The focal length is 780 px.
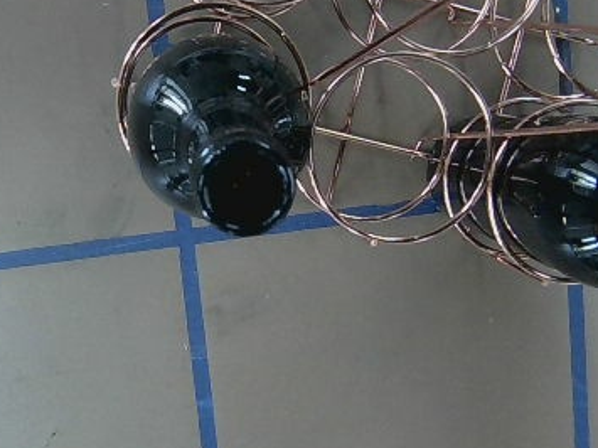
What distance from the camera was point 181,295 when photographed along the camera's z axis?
46.2cm

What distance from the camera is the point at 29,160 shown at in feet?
1.423

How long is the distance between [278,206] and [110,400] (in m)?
0.301

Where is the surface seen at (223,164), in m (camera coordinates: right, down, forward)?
(-0.020, -0.016, 0.203)

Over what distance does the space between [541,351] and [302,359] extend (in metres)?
0.152

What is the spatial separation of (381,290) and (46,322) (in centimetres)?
20.2

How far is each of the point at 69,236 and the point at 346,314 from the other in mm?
173

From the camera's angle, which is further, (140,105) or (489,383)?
(489,383)

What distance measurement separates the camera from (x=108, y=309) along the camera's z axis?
456 millimetres

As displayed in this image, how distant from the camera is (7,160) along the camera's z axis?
432 mm

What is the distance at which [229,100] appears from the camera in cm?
27.2

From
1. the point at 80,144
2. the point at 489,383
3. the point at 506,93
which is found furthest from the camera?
the point at 489,383

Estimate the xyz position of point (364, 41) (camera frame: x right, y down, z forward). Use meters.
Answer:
(0.038, -0.107, 0.457)

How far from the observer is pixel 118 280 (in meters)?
0.454

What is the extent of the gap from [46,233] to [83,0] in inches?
5.30

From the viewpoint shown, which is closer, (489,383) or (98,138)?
(98,138)

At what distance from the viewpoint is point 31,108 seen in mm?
429

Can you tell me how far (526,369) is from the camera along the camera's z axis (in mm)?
508

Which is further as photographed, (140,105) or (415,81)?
(415,81)

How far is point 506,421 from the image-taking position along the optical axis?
511 mm

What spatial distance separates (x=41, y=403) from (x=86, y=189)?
0.132 m

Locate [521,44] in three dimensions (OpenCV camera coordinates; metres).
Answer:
(0.131, -0.107, 0.473)

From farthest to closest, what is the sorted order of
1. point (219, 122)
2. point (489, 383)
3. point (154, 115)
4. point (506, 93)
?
1. point (489, 383)
2. point (506, 93)
3. point (154, 115)
4. point (219, 122)
